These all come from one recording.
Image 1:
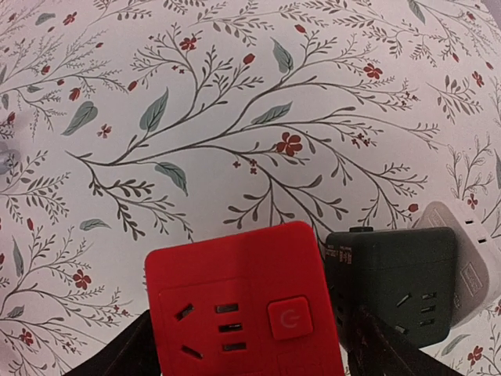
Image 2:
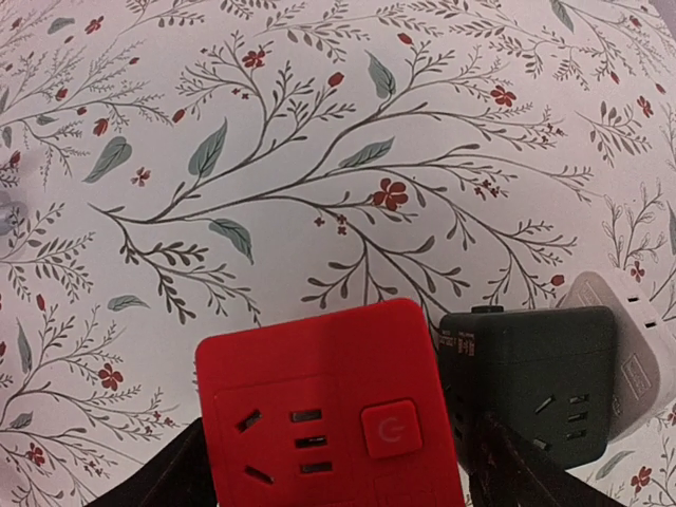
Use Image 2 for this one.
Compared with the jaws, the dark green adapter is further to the right in the image.
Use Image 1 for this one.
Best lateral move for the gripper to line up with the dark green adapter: right.
